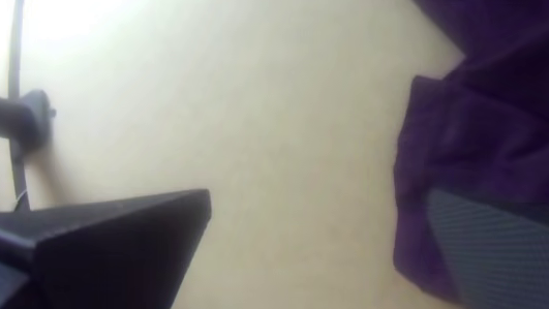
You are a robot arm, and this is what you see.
[request] Could you estimate how far point (142, 22) is from the camera?
[reply] 20.8 cm
[request] Please tell me the depth of point (431, 114) as seen from the camera.
[reply] 14.7 cm
[request] Tell me the distance from the viewpoint to point (271, 297).
[reply] 17.5 cm
[request] Find the depth of point (430, 42).
[reply] 16.6 cm
